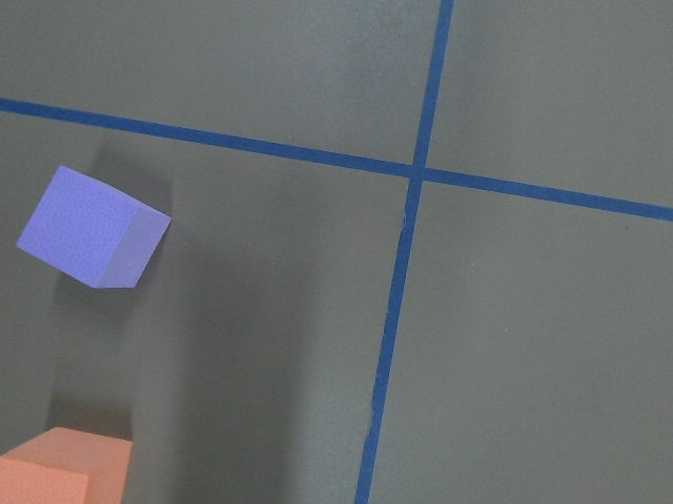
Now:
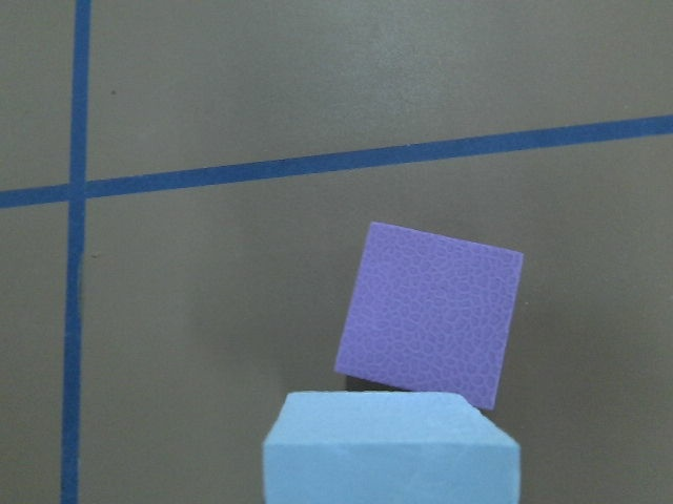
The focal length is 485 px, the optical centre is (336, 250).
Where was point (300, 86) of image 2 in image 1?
[87, 60]
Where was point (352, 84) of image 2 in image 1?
[122, 69]
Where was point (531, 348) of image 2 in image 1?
[182, 270]
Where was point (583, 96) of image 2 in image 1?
[267, 119]
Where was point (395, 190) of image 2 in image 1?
[129, 149]
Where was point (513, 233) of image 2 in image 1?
[194, 197]
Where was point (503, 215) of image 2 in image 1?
[191, 184]
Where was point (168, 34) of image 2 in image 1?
out of view
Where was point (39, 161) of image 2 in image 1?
out of view
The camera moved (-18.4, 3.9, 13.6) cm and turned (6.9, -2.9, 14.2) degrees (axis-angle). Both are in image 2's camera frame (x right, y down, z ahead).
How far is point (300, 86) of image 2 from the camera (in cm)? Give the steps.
Same point in image 1: (87, 60)
Lens distortion: small
Without the rotation = (87, 60) rotated by (-6.9, 2.9, -14.2) degrees = (95, 187)
Shift in x = 95 - 300 = -205 px
Pixels from centre = 95 - 336 = -241 px
Depth = (focal length · move right - pixels from centre · move ahead) / shift = (485 · (-18.4) - (-241) · 13.6) / (-205) = (-8924 - (-3277.6)) / (-205) = -5646.4 / (-205) = 27.5 cm
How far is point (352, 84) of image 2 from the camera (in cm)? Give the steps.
Same point in image 1: (122, 69)
Lens distortion: small
Without the rotation = (122, 69) rotated by (-6.9, 2.9, -14.2) degrees = (128, 187)
Shift in x = 128 - 352 = -224 px
Pixels from centre = 128 - 336 = -208 px
Depth = (focal length · move right - pixels from centre · move ahead) / shift = (485 · (-18.4) - (-208) · 13.6) / (-224) = (-8924 - (-2828.8)) / (-224) = -6095.2 / (-224) = 27.2 cm
